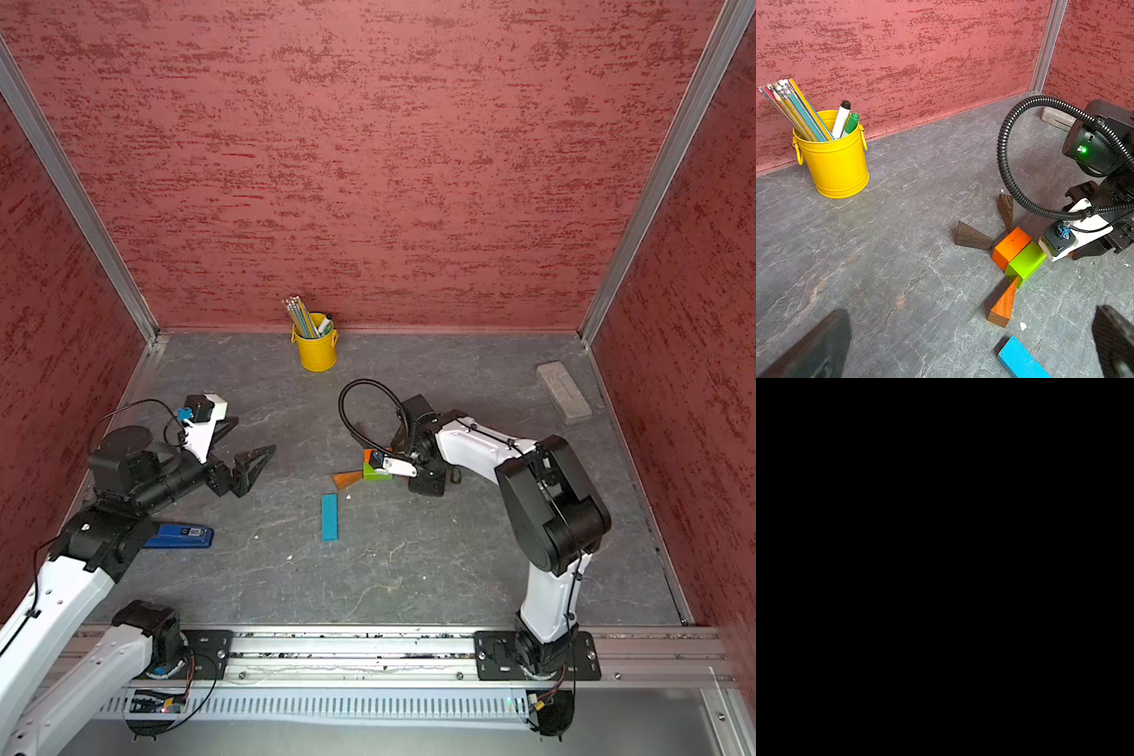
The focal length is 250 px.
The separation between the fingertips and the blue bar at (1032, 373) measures 0.258 meters.
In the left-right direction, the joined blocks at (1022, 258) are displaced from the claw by 0.076 meters right.
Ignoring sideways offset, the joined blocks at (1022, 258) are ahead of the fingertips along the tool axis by 0.222 meters.
